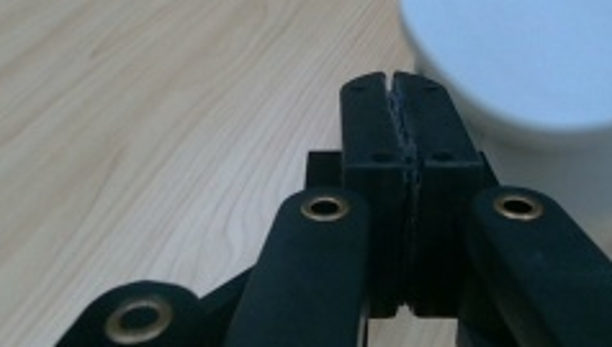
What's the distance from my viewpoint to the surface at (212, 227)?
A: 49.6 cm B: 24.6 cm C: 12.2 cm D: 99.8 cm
B
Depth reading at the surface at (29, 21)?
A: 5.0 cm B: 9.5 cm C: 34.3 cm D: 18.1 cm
C
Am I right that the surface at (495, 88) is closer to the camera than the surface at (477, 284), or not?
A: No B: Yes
A
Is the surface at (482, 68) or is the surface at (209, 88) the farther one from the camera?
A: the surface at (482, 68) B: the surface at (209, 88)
B
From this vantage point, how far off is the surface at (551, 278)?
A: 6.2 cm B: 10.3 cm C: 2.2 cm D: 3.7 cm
A
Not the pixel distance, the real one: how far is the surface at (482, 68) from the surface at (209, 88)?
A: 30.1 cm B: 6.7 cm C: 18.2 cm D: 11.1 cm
C
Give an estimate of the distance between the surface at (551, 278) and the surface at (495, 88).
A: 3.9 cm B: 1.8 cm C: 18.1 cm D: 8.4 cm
D
